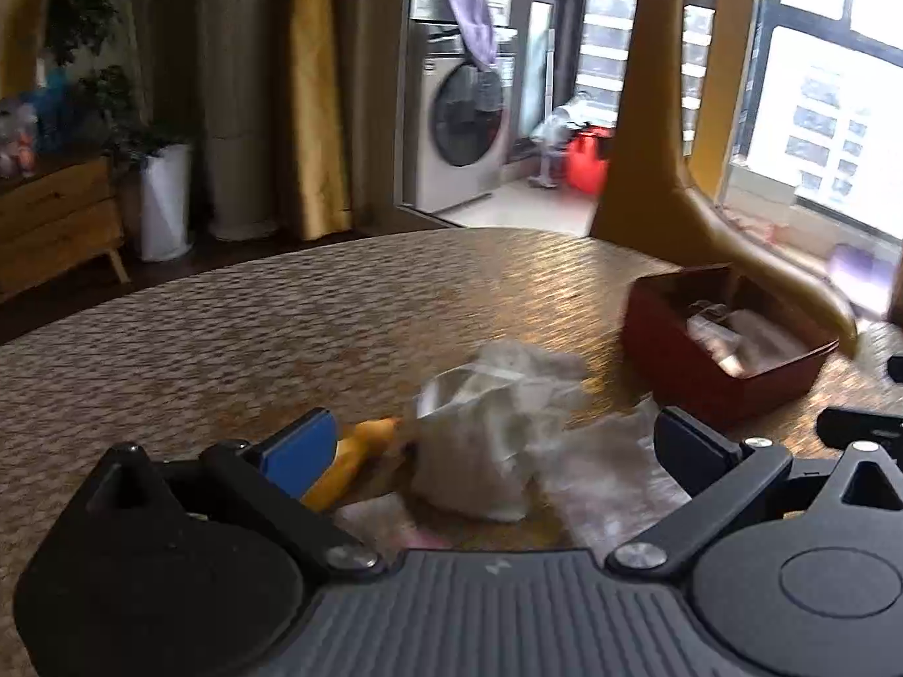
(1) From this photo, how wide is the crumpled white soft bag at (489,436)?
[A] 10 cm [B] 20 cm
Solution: A
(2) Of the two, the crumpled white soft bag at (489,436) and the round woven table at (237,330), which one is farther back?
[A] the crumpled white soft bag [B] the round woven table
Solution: B
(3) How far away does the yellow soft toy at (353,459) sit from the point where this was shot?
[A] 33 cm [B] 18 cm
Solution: A
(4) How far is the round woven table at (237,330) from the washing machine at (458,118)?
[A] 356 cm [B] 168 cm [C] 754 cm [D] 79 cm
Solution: B
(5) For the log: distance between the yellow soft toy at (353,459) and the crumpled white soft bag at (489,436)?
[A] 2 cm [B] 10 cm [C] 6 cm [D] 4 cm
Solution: B
